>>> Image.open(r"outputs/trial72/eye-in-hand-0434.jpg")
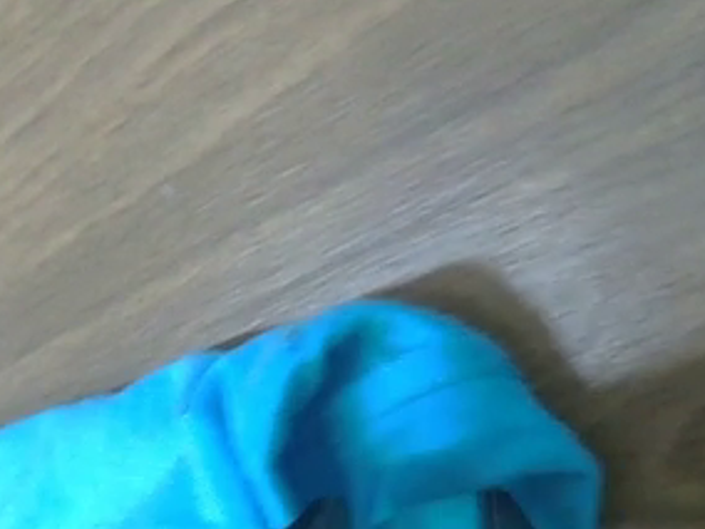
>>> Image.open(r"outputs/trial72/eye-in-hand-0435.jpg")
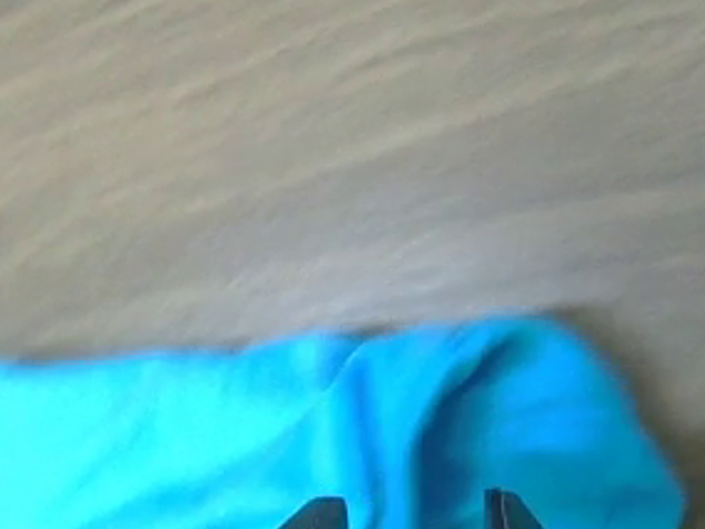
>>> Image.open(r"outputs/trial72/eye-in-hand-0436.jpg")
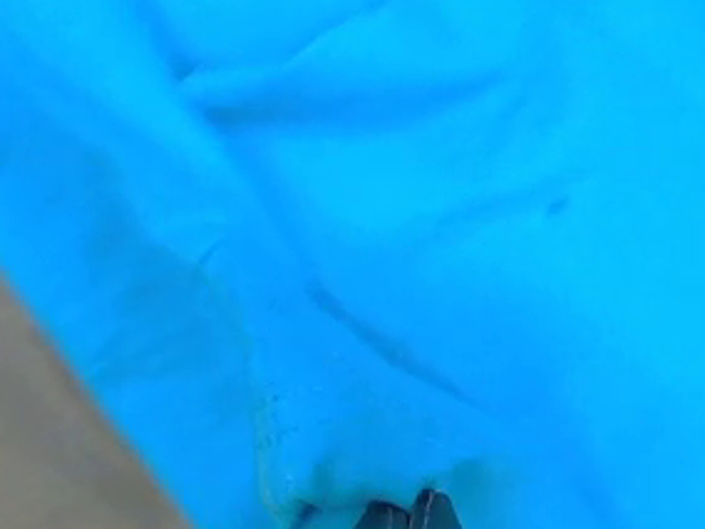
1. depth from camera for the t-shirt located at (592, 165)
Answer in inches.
9.3 inches
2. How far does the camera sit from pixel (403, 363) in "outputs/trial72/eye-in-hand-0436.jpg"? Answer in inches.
9.4 inches
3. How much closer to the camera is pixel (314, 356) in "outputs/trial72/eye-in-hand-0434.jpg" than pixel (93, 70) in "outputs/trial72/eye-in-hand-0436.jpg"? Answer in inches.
2.7 inches
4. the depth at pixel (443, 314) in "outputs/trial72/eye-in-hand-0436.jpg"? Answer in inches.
9.4 inches
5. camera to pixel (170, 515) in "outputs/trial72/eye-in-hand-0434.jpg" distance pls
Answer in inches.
6.9 inches
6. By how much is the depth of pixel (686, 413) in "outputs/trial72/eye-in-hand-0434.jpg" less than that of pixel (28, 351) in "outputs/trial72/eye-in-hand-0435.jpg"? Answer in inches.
3.9 inches
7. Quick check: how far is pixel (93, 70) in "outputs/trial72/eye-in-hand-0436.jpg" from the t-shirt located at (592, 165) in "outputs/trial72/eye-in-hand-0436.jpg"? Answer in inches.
4.5 inches
